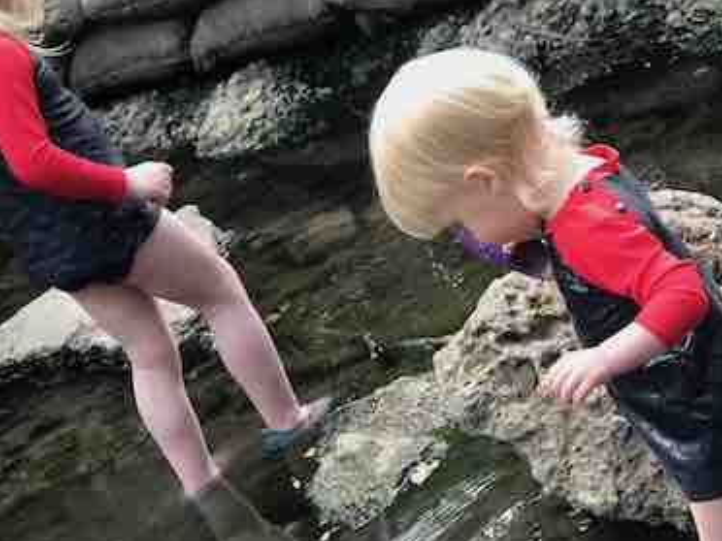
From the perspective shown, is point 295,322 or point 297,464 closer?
point 297,464

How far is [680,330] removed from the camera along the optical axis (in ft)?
7.21

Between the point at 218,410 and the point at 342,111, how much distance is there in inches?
96.8

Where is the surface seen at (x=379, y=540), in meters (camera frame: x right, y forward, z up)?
(0.04, 3.46, -0.59)

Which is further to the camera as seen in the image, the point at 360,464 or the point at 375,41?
the point at 375,41

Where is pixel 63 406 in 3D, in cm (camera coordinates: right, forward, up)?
(-90, 483, -41)

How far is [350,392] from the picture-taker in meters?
4.13

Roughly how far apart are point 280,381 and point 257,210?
2001mm

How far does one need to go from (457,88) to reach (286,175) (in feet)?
12.9

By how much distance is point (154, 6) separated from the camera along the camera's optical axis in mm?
7121

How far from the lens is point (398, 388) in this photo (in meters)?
3.99

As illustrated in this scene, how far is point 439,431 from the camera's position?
374cm

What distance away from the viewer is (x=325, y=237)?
531 cm

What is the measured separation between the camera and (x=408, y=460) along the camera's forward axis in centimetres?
367

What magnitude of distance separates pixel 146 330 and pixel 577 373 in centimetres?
179

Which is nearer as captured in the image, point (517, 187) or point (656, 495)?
point (517, 187)

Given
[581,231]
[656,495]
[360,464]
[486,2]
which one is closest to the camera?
[581,231]

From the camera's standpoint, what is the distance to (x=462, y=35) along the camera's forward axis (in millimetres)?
6306

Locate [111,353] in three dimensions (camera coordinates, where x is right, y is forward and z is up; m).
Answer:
(-0.77, 4.96, -0.26)

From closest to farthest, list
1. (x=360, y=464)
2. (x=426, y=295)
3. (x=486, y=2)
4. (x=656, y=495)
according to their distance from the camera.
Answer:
(x=656, y=495) < (x=360, y=464) < (x=426, y=295) < (x=486, y=2)

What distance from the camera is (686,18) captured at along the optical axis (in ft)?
18.5

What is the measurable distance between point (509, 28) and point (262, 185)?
1.12 metres

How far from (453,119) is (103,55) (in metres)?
5.47
